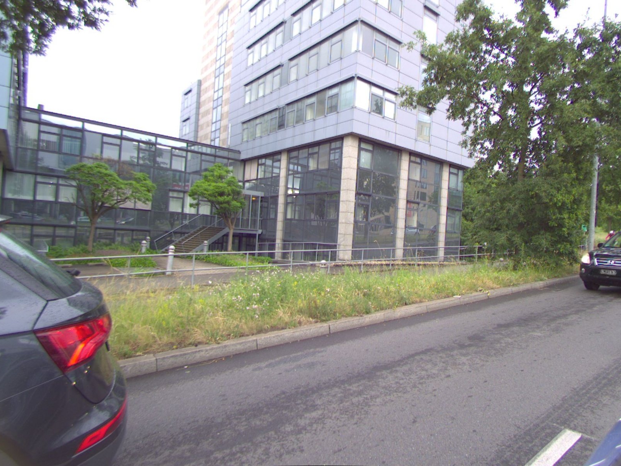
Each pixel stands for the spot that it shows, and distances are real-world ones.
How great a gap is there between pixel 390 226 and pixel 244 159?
1604cm

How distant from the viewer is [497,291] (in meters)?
8.78

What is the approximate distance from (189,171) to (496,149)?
32247 mm

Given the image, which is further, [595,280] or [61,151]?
[61,151]

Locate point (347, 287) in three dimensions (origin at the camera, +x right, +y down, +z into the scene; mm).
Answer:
(780, 1090, 7941)

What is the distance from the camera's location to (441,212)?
2983 cm

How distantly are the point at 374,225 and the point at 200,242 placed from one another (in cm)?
1258

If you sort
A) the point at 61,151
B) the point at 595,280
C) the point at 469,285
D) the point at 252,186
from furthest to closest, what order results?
the point at 252,186 > the point at 61,151 > the point at 595,280 > the point at 469,285

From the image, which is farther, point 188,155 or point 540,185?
point 188,155

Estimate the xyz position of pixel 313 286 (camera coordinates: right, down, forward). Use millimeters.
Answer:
(57, 926, 6940)

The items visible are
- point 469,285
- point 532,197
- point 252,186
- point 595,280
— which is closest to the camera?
point 469,285

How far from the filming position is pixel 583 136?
1219 centimetres

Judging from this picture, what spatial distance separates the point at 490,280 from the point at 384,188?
1691cm

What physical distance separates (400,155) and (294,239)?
9.60 meters

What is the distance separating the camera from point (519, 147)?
14.0 metres

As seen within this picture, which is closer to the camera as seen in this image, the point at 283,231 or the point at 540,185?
the point at 540,185

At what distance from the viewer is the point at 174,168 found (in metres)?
34.8

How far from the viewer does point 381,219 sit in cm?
2597

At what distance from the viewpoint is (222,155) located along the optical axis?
34405 mm

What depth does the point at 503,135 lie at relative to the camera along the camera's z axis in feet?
39.5

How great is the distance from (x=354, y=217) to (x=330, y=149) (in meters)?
4.86

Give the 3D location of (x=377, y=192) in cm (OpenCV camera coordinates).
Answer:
(447, -262, 2560)

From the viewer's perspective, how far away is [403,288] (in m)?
7.66
